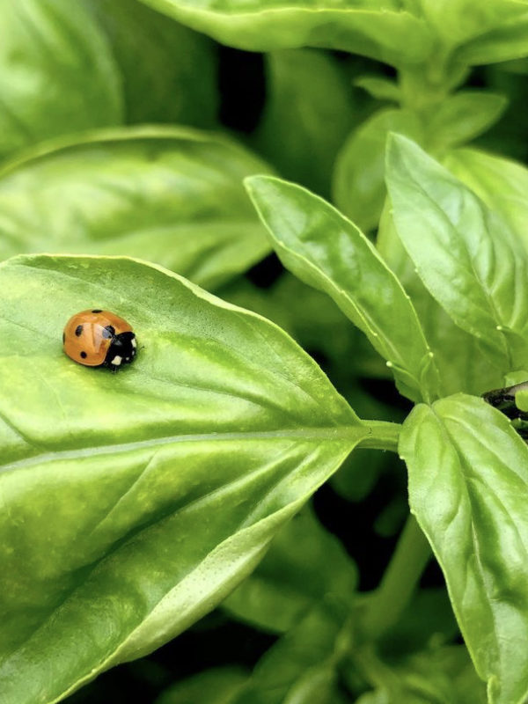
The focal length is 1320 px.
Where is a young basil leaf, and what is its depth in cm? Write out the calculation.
Location: (345, 275)
Edge pixels: (260, 176), (435, 391)
Size in the image = sqrt((435 - 260)^2 + (391 - 176)^2) = 277 px
Physical size: about 2.4 cm
Depth = focal length * physical size / size in the image = 1320 * 2.4 / 277 = 11.4 cm
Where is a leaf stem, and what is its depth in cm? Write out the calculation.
Location: (397, 581)
Edge pixels: (371, 639), (421, 530)
Size in the image = sqrt((421 - 371)^2 + (639 - 530)^2) = 120 px
Physical size: about 1.2 cm
Depth = focal length * physical size / size in the image = 1320 * 1.2 / 120 = 13.2 cm
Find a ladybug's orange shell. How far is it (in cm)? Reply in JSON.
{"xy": [91, 335], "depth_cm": 10.6}
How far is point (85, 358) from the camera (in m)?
0.106
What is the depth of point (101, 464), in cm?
10.4
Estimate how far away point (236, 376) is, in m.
0.110
